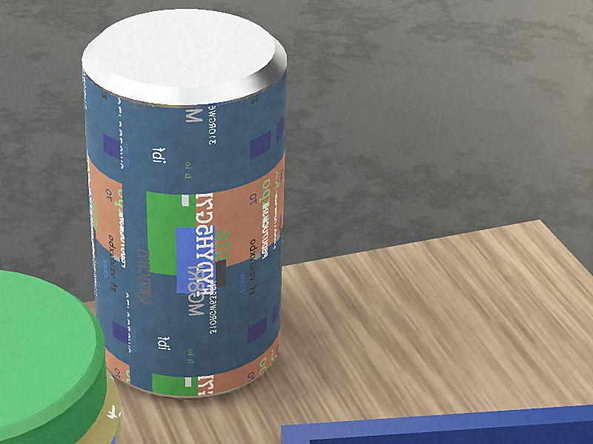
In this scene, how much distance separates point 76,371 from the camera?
0.330 meters

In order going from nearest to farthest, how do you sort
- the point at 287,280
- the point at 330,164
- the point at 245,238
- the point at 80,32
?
the point at 245,238
the point at 287,280
the point at 330,164
the point at 80,32

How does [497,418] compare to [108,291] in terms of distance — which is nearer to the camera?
[497,418]

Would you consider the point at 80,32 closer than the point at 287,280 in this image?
No

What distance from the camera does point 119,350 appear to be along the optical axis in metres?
0.512

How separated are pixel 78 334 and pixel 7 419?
0.033 meters

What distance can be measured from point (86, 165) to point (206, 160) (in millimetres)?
204

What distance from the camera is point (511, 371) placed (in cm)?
53.6

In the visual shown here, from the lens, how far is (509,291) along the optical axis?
579 mm

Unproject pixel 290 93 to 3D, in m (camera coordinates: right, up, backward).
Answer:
(-0.003, 0.062, -0.719)

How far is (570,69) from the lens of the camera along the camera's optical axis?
749mm

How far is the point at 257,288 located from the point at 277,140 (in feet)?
0.175

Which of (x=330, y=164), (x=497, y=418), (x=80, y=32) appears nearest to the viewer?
(x=497, y=418)

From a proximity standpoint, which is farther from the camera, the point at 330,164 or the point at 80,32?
the point at 80,32

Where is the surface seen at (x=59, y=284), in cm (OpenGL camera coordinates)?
(-9.2, -2.4, -57.7)

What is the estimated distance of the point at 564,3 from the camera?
2.689ft

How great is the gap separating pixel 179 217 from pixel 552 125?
27.9cm

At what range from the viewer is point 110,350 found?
1.695 ft

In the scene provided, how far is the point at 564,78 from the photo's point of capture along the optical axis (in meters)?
0.741

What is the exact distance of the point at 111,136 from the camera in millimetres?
466

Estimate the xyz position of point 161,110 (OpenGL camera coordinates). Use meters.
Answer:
(-0.041, 0.034, -0.453)

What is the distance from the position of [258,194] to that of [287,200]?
154 mm

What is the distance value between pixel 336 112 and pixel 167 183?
24.8 centimetres
